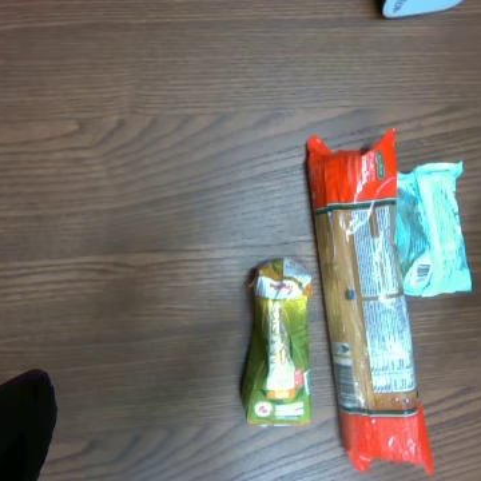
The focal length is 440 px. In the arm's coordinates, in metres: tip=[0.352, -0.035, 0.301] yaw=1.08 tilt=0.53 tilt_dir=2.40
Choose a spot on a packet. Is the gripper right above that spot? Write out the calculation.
Packet: pixel (352, 175)
Where the gripper would land: (224, 297)
Error right in the picture ≈ 0.105 m
Error up in the picture ≈ 0.107 m
Picture right, in the arm's axes = (cos(yaw), sin(yaw)) = (cos(1.08), sin(1.08)) = (0.471, 0.882)
Picture up, in the arm's axes = (-sin(yaw), cos(yaw)) = (-0.882, 0.471)
Move = error right × picture right + error up × picture up = 0.105 × (0.471, 0.882) + 0.107 × (-0.882, 0.471) = (-0.045, 0.143) m
Goal = tip + move = (0.352, -0.035) + (-0.045, 0.143) = (0.307, 0.108) m
Distance to move = √((-0.045)² + 0.143²) = 0.150 m
Lined up (within 0.02 m)? 0.150 ≥ 0.02, so no
